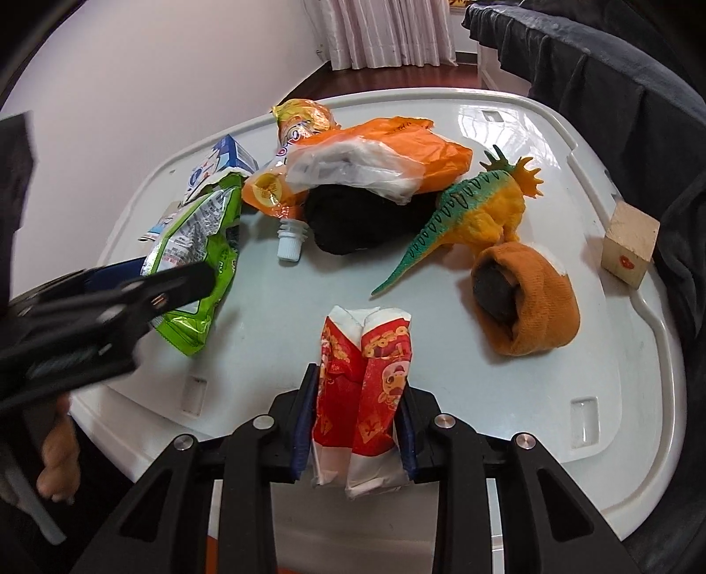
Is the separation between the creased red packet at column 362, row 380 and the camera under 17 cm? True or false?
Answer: True
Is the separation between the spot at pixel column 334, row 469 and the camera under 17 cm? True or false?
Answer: True
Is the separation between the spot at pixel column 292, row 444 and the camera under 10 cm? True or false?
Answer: True
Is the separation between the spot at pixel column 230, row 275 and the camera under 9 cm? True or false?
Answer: False
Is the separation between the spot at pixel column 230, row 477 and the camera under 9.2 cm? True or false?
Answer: True
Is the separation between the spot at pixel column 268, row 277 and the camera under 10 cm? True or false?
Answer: False
